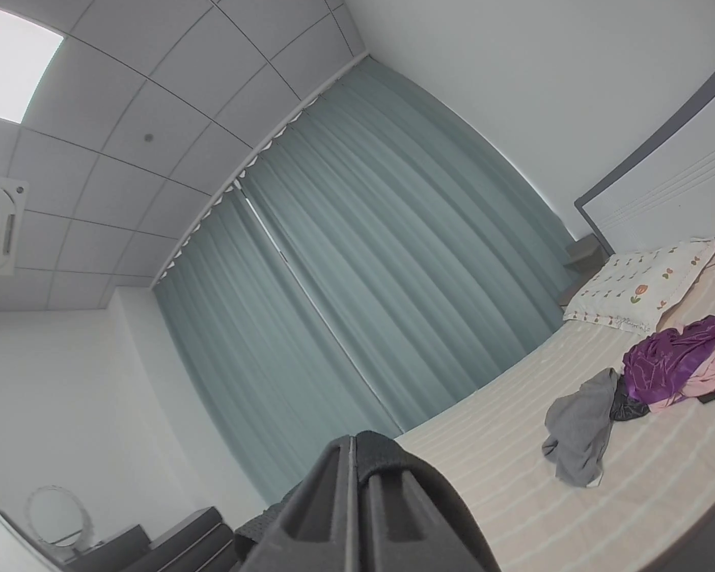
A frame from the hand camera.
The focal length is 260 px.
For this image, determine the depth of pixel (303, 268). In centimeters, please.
196.9
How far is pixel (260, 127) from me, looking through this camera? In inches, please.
79.6
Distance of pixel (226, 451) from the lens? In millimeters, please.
2081
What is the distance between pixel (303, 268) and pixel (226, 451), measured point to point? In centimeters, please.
190.6
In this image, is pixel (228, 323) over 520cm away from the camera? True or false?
false
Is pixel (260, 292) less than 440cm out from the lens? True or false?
true
